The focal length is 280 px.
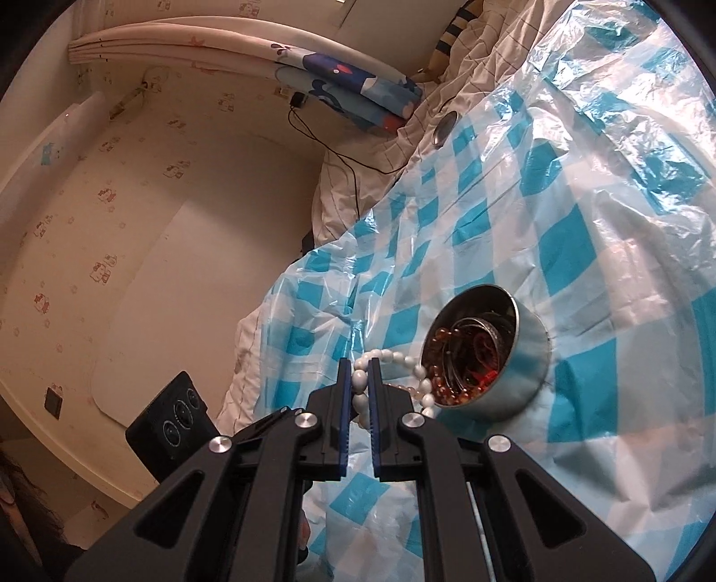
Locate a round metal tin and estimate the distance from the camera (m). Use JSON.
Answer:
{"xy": [533, 354], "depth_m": 0.151}

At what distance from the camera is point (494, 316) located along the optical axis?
191 millimetres

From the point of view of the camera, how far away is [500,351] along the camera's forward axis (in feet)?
0.547

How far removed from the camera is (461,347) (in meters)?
0.211

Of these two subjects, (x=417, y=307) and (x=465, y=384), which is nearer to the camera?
(x=465, y=384)

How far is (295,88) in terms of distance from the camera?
671 mm

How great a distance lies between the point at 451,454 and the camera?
0.202 feet

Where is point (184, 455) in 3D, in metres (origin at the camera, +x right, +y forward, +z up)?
(-0.112, 0.129, -0.098)

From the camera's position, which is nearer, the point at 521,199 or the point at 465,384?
the point at 465,384

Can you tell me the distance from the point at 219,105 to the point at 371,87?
834mm

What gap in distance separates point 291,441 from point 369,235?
0.615m

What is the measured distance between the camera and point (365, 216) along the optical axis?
677mm

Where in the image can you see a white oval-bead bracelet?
(394, 358)

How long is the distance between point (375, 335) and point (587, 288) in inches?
11.24

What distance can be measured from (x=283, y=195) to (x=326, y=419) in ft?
3.685

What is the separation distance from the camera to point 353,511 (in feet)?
0.749

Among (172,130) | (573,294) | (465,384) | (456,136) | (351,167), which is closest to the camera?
(573,294)

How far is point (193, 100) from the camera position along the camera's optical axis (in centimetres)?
90.6

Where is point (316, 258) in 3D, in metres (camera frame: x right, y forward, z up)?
(-0.098, 0.618, 0.096)
